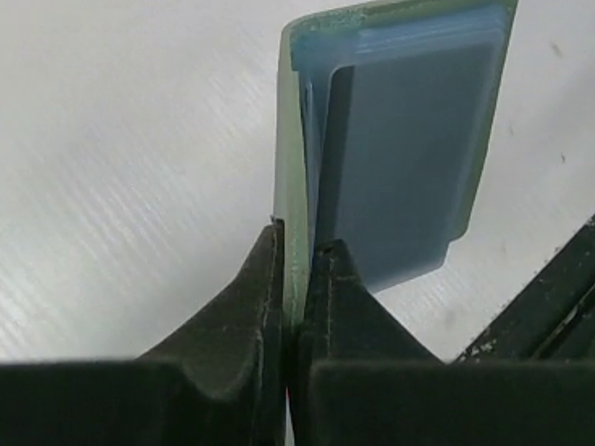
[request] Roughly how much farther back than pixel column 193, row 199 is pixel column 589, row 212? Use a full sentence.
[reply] Seen from the camera, pixel column 589, row 212 lies further off than pixel column 193, row 199 by about 1.8 inches.
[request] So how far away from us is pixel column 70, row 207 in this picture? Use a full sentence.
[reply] From the viewpoint of this photo, pixel column 70, row 207 is 11.5 inches away.
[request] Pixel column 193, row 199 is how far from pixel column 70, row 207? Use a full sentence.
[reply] The segment joining pixel column 70, row 207 and pixel column 193, row 199 has a length of 2.1 inches.
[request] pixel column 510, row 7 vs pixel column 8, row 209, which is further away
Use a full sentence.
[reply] Of pixel column 510, row 7 and pixel column 8, row 209, the one sitting further away is pixel column 8, row 209.
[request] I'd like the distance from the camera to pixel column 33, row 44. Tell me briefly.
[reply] The depth of pixel column 33, row 44 is 11.7 inches.
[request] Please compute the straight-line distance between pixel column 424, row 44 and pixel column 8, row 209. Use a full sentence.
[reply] The real-world distance between pixel column 424, row 44 and pixel column 8, row 209 is approximately 8.1 inches.
